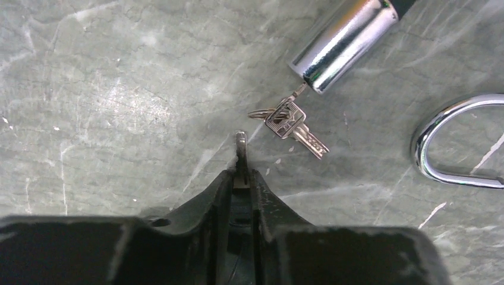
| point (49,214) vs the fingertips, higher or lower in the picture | lower |
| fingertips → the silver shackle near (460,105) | 12 cm |
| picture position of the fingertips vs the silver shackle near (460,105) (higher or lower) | lower |
